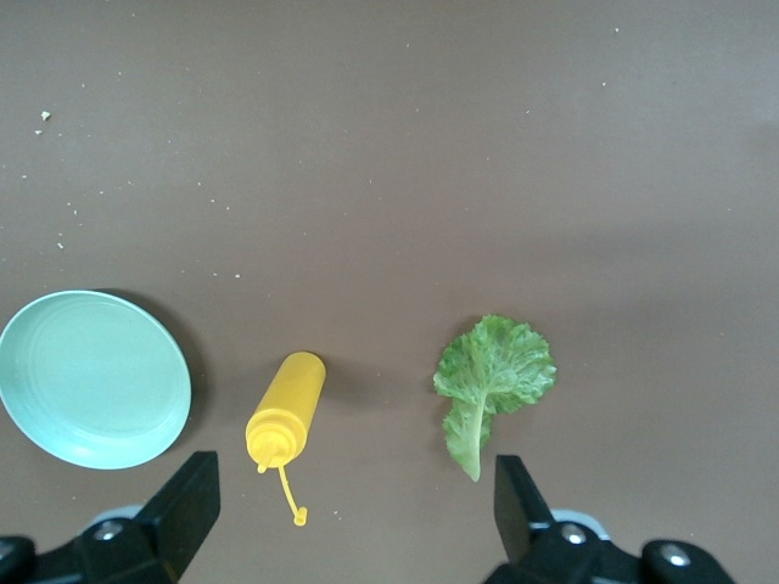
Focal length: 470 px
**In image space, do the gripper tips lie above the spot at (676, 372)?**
No.

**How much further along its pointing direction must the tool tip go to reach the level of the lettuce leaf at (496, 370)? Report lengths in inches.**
12.3 inches or so.

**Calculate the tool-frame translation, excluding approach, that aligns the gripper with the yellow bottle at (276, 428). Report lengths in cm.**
It's 7.4 centimetres to the left and 6.2 centimetres down.

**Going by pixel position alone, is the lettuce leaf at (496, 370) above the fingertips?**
Yes.

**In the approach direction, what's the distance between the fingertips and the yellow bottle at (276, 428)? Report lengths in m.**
About 0.182 metres, forward only.

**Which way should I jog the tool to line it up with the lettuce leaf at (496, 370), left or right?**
The answer is right.

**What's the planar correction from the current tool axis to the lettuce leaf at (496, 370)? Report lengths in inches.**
To line the gripper up with the lettuce leaf at (496, 370) in its own frame, it should move 4.7 inches to the right and 2.1 inches down.

